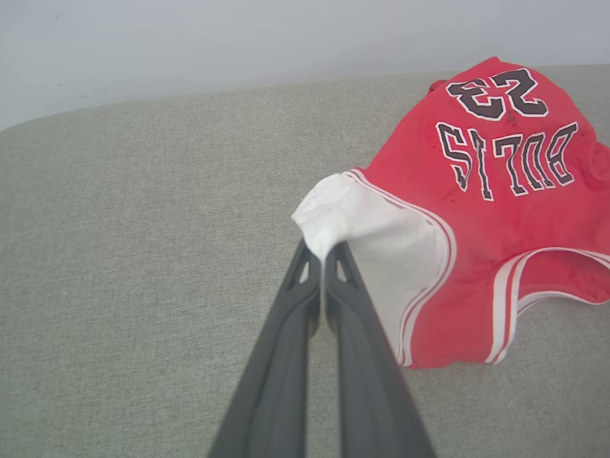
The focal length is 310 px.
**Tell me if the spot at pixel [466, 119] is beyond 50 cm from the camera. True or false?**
false

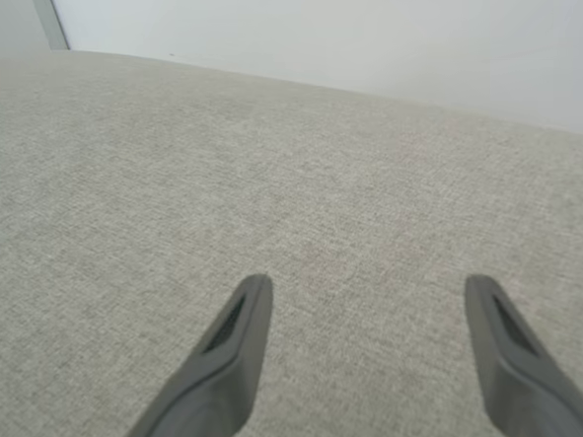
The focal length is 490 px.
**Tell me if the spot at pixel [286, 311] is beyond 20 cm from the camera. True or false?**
false

